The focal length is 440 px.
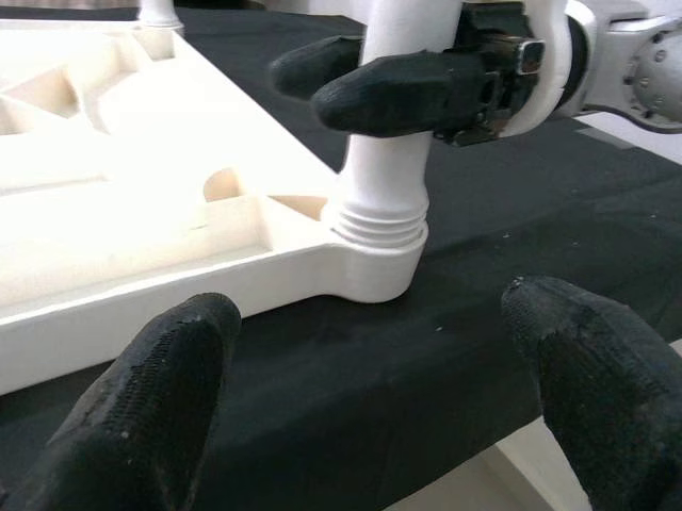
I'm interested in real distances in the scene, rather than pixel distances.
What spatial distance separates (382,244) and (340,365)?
0.212ft

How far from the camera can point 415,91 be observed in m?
0.16

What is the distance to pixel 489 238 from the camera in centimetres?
30.5

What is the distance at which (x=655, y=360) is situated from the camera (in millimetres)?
65

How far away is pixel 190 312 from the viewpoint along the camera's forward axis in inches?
3.27

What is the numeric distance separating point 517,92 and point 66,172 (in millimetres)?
279

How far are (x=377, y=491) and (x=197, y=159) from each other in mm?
242

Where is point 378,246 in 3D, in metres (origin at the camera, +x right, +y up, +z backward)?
(0.018, 0.004, -0.225)

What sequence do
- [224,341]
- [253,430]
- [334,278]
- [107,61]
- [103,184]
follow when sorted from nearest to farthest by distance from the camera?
[224,341]
[253,430]
[334,278]
[103,184]
[107,61]

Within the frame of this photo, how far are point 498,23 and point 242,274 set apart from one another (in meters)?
0.16

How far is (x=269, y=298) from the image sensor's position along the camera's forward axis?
0.21m

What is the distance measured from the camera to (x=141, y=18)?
1.779 feet

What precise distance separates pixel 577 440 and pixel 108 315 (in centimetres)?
17.0

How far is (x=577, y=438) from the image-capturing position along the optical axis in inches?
2.94

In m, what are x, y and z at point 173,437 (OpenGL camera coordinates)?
(-0.026, -0.027, -0.065)

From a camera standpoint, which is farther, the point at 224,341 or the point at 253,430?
the point at 253,430

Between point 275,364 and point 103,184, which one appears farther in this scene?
point 103,184

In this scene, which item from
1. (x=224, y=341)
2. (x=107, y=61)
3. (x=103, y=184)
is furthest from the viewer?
(x=107, y=61)

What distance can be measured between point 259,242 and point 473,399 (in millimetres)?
146

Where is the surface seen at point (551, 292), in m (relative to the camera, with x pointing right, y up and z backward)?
(0.042, -0.008, -0.088)

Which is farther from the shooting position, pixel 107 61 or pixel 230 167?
pixel 107 61

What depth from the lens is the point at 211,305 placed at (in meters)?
0.09

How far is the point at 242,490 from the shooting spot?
0.17 metres
